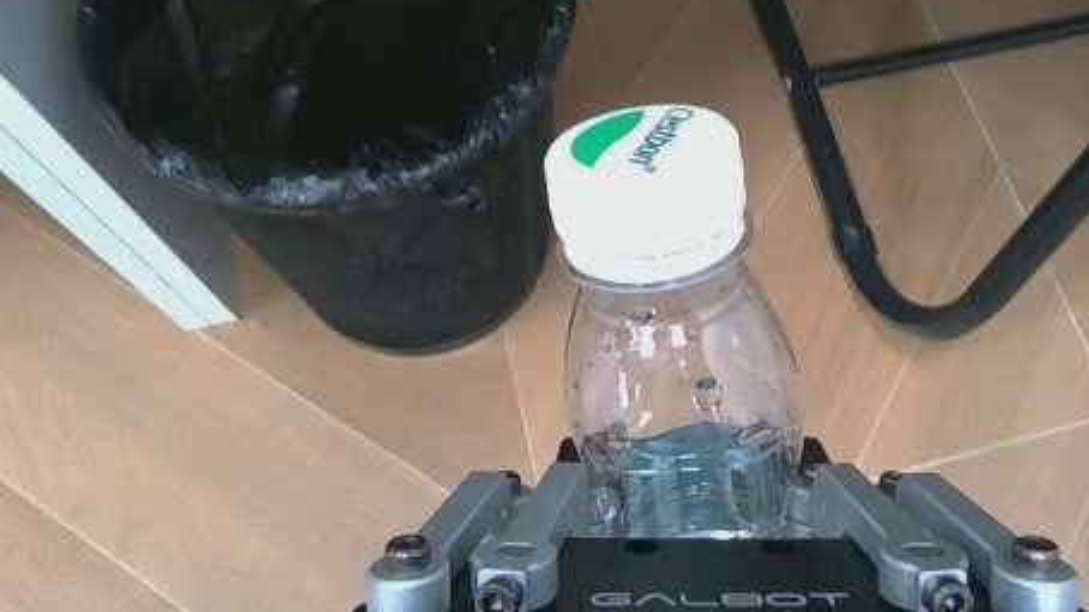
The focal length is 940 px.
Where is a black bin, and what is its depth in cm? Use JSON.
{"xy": [327, 56], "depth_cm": 62.6}
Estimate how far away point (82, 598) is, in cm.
59.6
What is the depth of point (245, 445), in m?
0.642
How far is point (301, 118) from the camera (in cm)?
65.0
